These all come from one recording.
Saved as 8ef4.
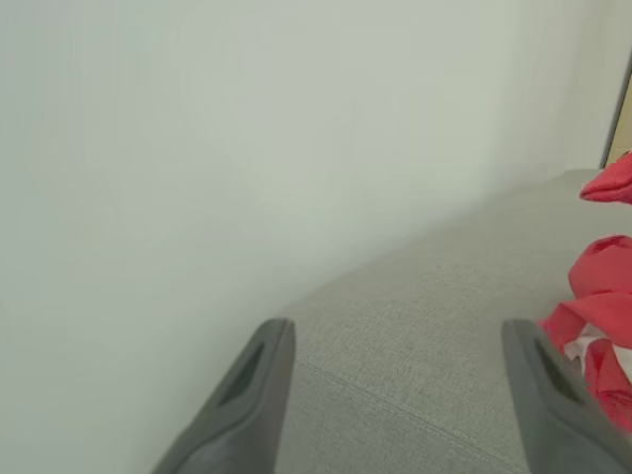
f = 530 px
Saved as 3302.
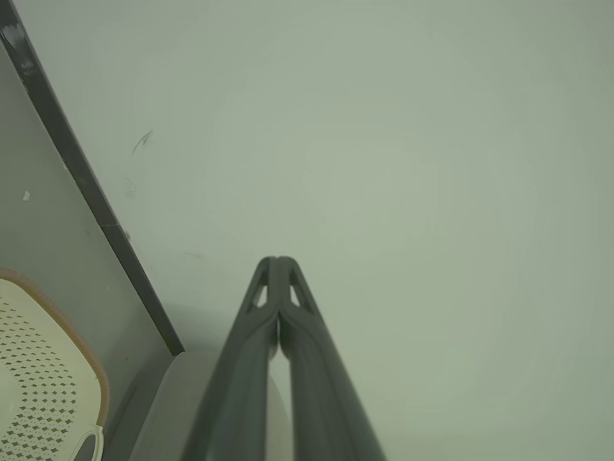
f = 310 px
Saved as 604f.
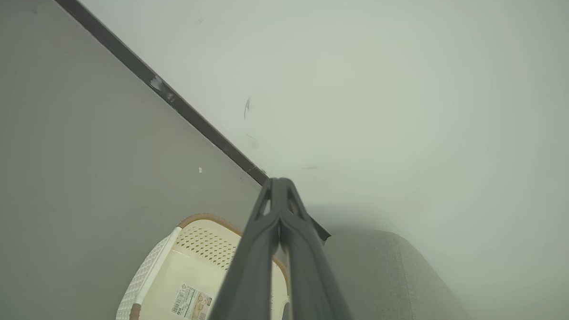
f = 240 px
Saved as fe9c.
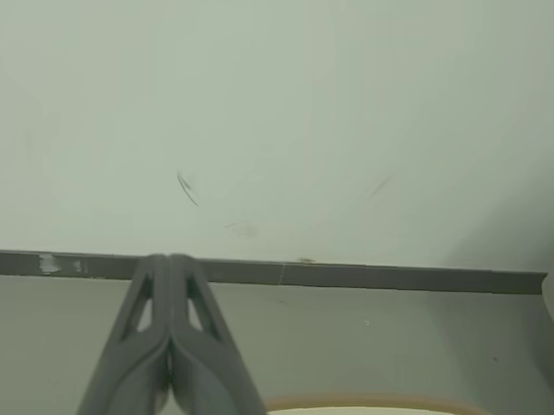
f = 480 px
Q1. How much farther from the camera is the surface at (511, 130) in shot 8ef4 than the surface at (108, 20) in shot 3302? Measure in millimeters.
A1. 588 mm

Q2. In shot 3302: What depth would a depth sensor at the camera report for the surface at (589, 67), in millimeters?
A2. 425 mm

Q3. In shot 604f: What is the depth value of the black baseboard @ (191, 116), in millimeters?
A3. 633 mm

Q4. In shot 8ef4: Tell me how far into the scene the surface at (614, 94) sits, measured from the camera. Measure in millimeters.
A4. 1451 mm

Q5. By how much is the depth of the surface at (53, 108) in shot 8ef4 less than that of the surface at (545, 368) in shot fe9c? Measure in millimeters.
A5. 298 mm

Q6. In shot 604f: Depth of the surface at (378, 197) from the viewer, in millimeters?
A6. 710 mm

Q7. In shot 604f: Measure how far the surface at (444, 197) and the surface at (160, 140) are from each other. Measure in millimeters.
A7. 776 mm

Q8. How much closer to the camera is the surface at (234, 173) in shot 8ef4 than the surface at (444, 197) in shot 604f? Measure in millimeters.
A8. 115 mm

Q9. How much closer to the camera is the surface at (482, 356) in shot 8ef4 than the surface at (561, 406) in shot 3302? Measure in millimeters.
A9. 474 mm

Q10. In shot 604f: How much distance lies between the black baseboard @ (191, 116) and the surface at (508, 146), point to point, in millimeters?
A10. 785 mm

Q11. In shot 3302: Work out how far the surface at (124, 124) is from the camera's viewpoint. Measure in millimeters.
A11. 497 mm

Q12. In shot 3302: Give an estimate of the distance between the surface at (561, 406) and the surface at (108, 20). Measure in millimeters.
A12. 1327 mm

